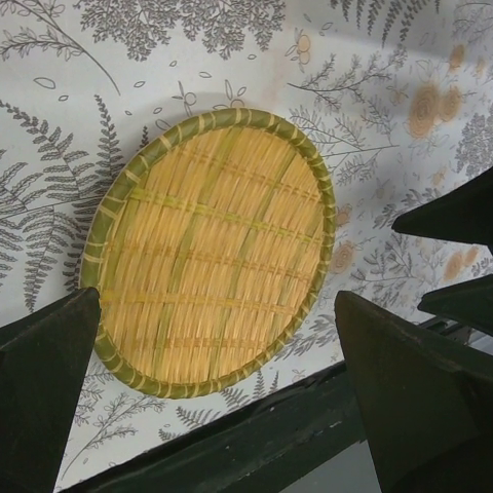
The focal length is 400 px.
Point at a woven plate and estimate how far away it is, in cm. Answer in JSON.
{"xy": [209, 249], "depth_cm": 24.3}
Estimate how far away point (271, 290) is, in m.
0.281
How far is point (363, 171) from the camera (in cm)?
31.6
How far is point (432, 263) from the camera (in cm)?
44.1
